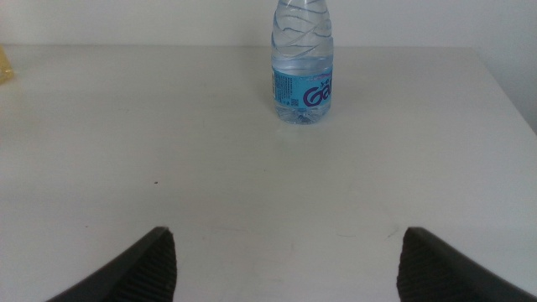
Gripper pointing at the bottle at pixel column 303, row 41 with under 2.2 cm of offset from its axis? Answer yes or no.
no
60 cm forward along the gripper axis — would that still leave it short of the bottle at pixel column 303, row 41? Answer yes or no.
no
